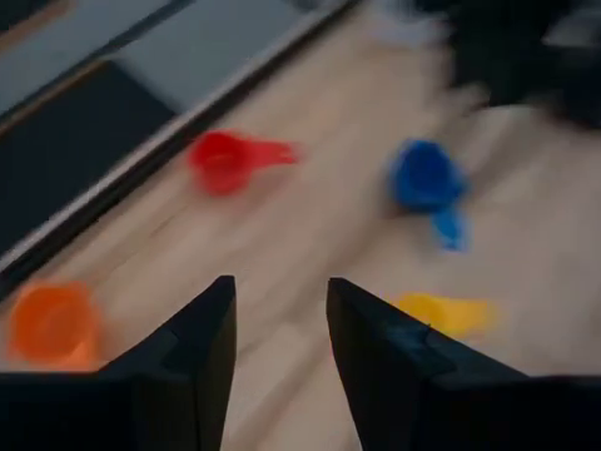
[request] If a plan requires the red cup located at (x=228, y=155) to be right of the gripper in the camera view, is that requirement met?
[A] no
[B] yes
[reply] A
[request] If the gripper ignored the item closer to the image's bottom edge, which of the orange cup located at (x=53, y=315) or the red cup located at (x=228, y=155) would it pick?
[A] the red cup
[B] the orange cup
[reply] A
[request] Scanning the photo from top to bottom, do you reach the red cup located at (x=228, y=155) before the orange cup located at (x=53, y=315)?
[A] no
[B] yes
[reply] B
[request] To centre the orange cup located at (x=53, y=315), which direction would be productive to pan, left or right?
[A] right
[B] left
[reply] B
[request] After swapping the positions of the orange cup located at (x=53, y=315) and the red cup located at (x=228, y=155) in an editor, which side of the red cup located at (x=228, y=155) is the orange cup located at (x=53, y=315) on, right or left?
[A] right
[B] left
[reply] A
